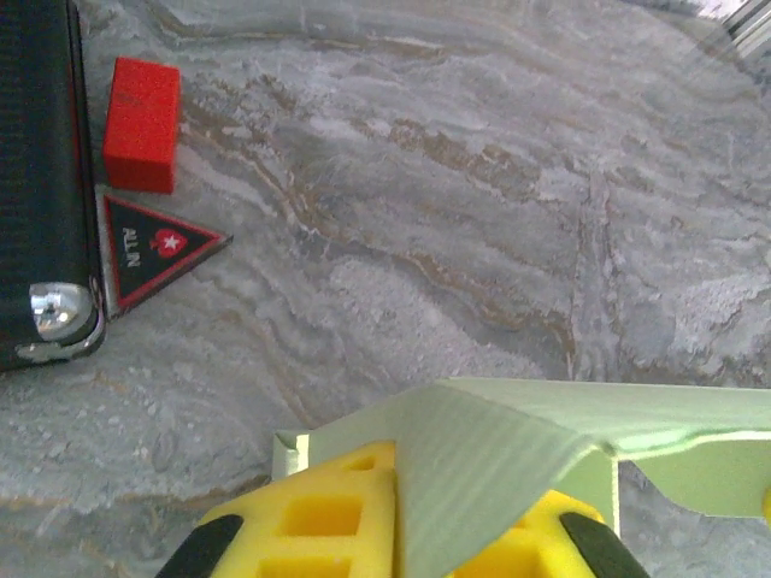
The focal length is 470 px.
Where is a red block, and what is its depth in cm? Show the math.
Position in the image: (142, 114)
Opposite edges: (136, 189), (149, 63)
Apparent size = sqrt((149 - 136)**2 + (189 - 63)**2) = 127 px
Physical size ~ 6.5 cm
Distance from the camera = focal length * physical size / apparent size = 470 * 6.5 / 127 = 24.1 cm
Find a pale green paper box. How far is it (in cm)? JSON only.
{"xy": [483, 444], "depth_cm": 6.1}
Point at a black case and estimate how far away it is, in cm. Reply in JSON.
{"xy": [52, 304], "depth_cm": 15.8}
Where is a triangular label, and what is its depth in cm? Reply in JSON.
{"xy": [157, 246], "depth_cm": 23.2}
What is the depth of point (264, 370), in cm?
23.6
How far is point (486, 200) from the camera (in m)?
0.330
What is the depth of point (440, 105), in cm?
34.7
